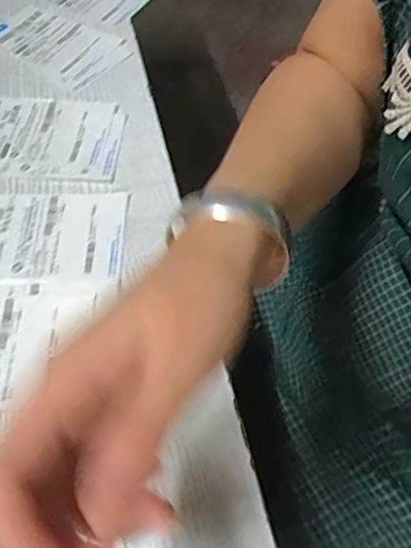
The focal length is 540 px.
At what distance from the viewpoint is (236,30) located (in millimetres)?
1606

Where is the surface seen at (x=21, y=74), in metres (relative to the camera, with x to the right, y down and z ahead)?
(-0.172, -0.187, 0.473)

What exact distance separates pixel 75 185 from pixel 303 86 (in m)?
0.19

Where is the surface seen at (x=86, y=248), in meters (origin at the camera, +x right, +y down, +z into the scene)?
(-0.085, -0.018, 0.378)

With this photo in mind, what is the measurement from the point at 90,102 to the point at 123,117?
3.7cm

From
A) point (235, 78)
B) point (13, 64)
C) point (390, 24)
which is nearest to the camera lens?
point (390, 24)

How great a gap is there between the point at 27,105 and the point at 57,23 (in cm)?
12.8

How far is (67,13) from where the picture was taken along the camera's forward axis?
52.2 cm

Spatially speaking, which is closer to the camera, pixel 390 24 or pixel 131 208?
pixel 390 24

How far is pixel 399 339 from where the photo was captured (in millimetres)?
382

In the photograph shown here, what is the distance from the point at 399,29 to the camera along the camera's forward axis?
11.19 inches

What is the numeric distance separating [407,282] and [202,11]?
150.4 centimetres

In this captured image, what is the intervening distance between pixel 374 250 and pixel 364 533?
0.631 ft

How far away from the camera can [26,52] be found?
0.49 metres

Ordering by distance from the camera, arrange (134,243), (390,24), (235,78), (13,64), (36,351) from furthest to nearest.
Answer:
(235,78) > (13,64) > (134,243) > (36,351) > (390,24)

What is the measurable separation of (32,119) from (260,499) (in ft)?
1.10

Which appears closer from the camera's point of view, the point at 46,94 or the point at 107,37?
the point at 46,94

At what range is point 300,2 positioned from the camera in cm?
161.0

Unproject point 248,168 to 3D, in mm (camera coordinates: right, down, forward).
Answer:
(21, -54, 271)

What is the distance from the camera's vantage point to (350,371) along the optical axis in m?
0.41

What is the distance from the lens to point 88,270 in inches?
14.56

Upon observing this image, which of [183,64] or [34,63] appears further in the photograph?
[183,64]

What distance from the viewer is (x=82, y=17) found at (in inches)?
20.36
